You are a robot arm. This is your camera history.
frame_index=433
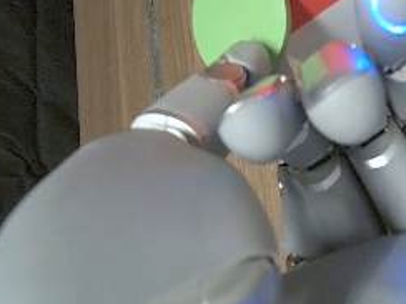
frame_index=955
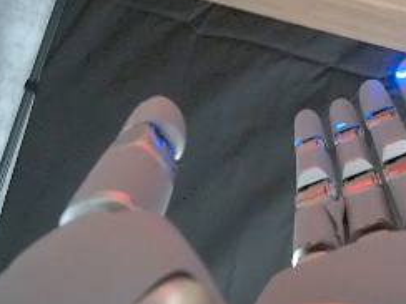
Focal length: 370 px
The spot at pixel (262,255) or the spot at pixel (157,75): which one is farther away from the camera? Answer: the spot at pixel (157,75)
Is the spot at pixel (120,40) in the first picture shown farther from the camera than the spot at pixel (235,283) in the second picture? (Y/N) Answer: N
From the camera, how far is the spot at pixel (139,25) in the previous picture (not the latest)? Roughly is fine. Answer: 468 millimetres
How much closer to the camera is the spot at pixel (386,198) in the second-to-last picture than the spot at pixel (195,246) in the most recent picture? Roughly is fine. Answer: 686 millimetres
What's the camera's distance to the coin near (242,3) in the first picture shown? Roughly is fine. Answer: 130 millimetres
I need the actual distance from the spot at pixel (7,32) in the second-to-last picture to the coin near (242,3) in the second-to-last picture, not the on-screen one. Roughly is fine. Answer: 603 millimetres
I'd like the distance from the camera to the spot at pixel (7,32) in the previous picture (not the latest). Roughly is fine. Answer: 652 millimetres
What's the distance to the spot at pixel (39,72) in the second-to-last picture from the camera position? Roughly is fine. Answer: 658 millimetres
